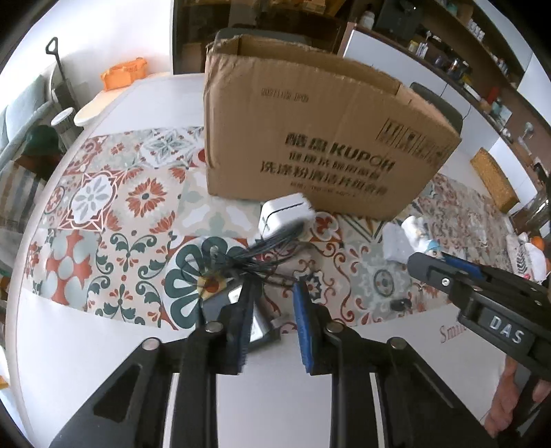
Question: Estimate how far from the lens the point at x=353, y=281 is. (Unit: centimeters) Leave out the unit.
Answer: 20.6

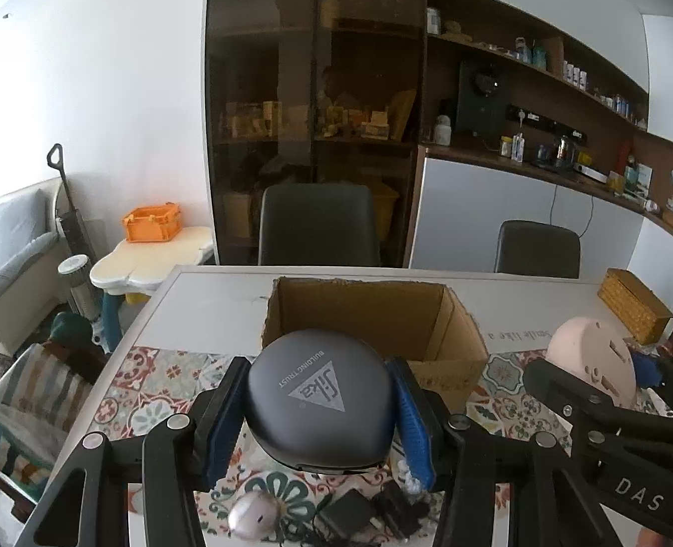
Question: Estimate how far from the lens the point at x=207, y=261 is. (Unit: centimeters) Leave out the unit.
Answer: 137.5

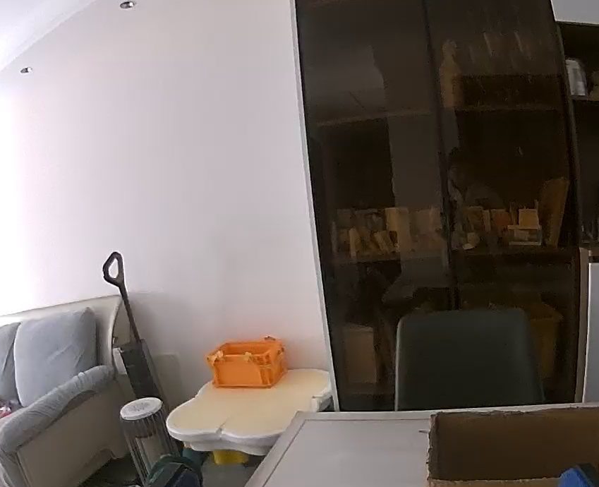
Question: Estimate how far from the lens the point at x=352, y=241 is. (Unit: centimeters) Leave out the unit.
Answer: 143.9

